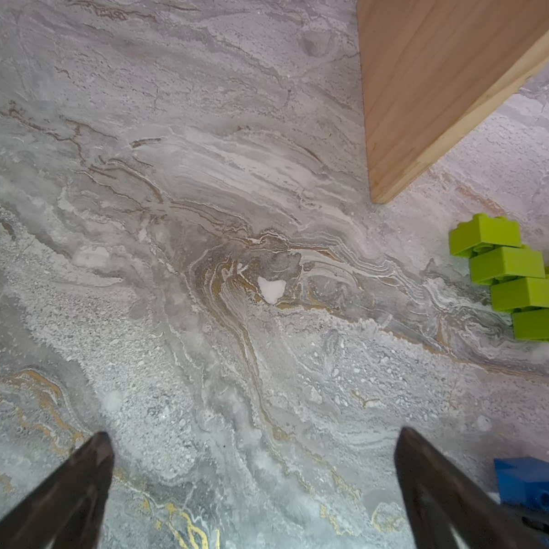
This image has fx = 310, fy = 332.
Input: Forward gap along the gripper's axis between gripper tips and the long green brick located at (529, 294)?
Output: approx. 124 millimetres
Input: Determine whether the small square green brick located at (544, 325) is within 100 millimetres of the end-effector fingertips. (Y/N)
Output: N
Input: Please say whether the long green brick located at (529, 294) lies to the right of the robot's hand. (Y/N)
Output: Y
